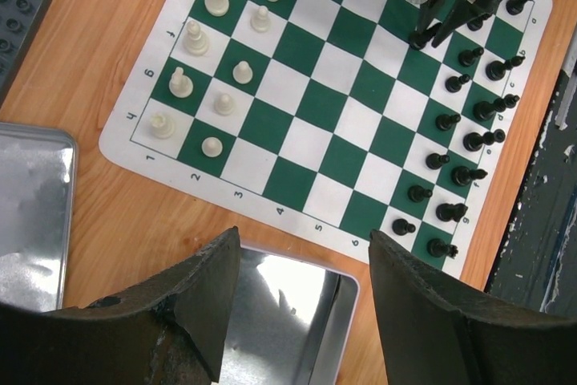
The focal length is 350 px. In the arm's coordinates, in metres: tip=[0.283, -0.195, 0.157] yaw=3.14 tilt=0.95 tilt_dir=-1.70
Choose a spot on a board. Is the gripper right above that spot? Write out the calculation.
Board: pixel (328, 134)
Where the gripper would land: (272, 224)
Gap right in the picture ≈ 0.047 m
Gap up in the picture ≈ 0.079 m
Picture right, in the arm's axes = (cos(yaw), sin(yaw)) = (cos(3.14), sin(3.14)) = (-1.000, 0.002)
Picture up, in the arm's axes = (-sin(yaw), cos(yaw)) = (-0.002, -1.000)
Move = gap right × picture right + gap up × picture up = 0.047 × (-1.000, 0.002) + 0.079 × (-0.002, -1.000) = (-0.047, -0.079) m
New position = tip + move = (0.283, -0.195) + (-0.047, -0.079) = (0.236, -0.274) m
Distance to move = √((-0.047)² + (-0.079)²) = 0.092 m
Lined up (within 0.02 m)? 0.092 ≥ 0.02, so no
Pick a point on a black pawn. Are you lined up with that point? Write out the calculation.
Black pawn: pixel (401, 228)
Where the gripper would land: (272, 224)
Gap right in the picture ≈ 0.117 m
Gap up in the picture ≈ -0.003 m
Picture right, in the arm's axes = (cos(yaw), sin(yaw)) = (cos(3.14), sin(3.14)) = (-1.000, 0.002)
Picture up, in the arm's axes = (-sin(yaw), cos(yaw)) = (-0.002, -1.000)
Move = gap right × picture right + gap up × picture up = 0.117 × (-1.000, 0.002) + (-0.003) × (-0.002, -1.000) = (-0.117, 0.003) m
New position = tip + move = (0.283, -0.195) + (-0.117, 0.003) = (0.166, -0.192) m
Distance to move = √((-0.117)² + 0.003²) = 0.117 m
Lined up (within 0.02 m)? 0.117 ≥ 0.02, so no
